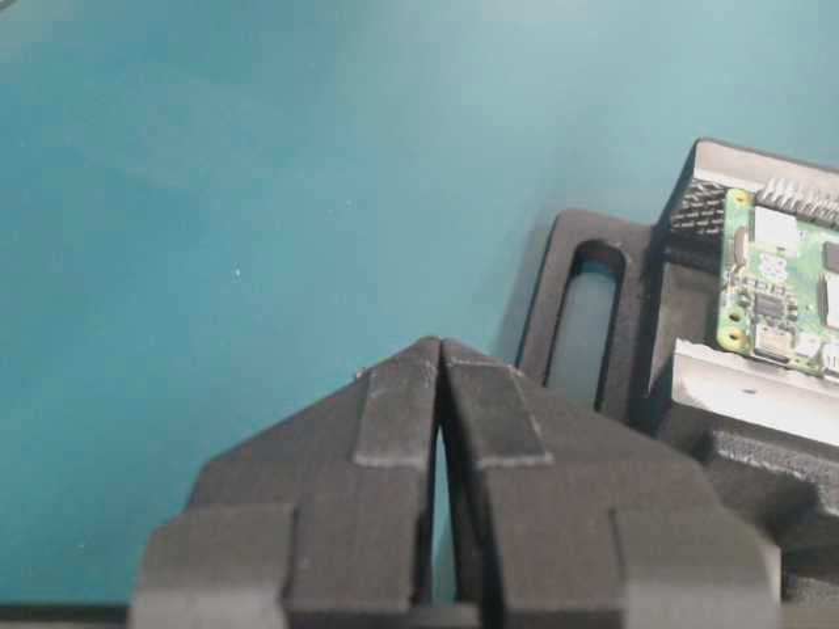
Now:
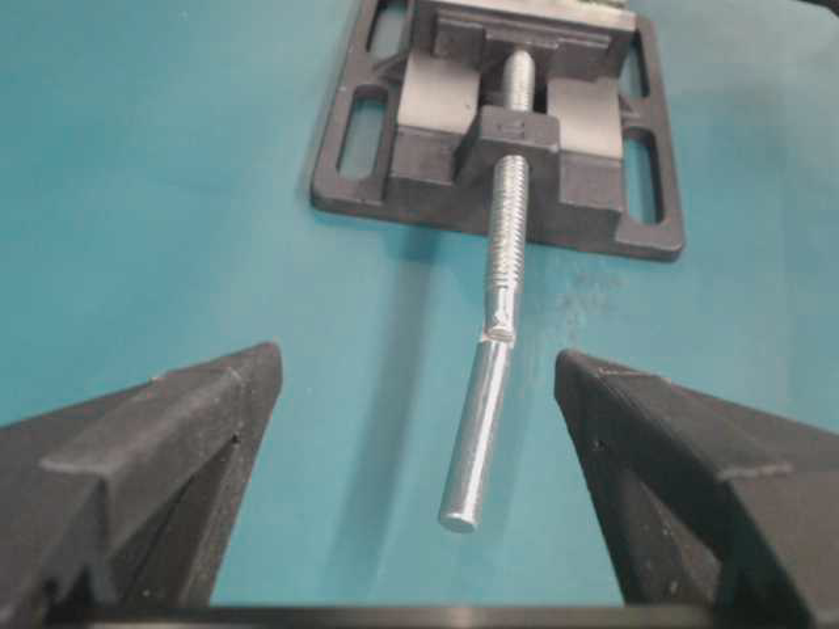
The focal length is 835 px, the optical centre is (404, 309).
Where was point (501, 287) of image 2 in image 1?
out of view
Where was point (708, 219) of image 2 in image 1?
out of view
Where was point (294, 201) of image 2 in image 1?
out of view
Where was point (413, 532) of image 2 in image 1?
out of view
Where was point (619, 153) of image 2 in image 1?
out of view
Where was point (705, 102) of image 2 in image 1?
out of view
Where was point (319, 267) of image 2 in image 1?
out of view
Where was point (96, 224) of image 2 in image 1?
out of view
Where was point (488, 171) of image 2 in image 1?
out of view
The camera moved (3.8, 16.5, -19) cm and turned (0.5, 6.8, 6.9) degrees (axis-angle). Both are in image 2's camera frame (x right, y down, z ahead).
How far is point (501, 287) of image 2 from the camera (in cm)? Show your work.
Match in image 1: out of view, so can't triangulate
Depth ~ 28.0 cm
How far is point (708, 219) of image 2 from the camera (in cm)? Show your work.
Match in image 1: out of view, so can't triangulate
Depth ~ 38.7 cm
